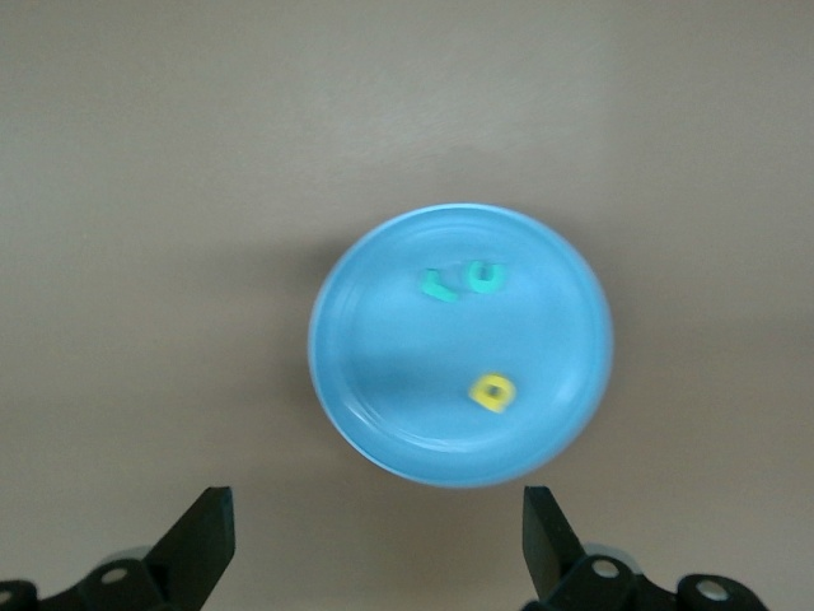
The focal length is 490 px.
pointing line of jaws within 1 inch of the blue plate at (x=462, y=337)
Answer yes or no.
No.
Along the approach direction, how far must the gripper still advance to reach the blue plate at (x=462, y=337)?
About 186 millimetres.
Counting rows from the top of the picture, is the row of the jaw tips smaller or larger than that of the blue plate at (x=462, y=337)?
Larger.
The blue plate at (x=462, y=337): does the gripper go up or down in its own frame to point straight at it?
Up.
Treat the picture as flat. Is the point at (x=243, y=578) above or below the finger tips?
Below.
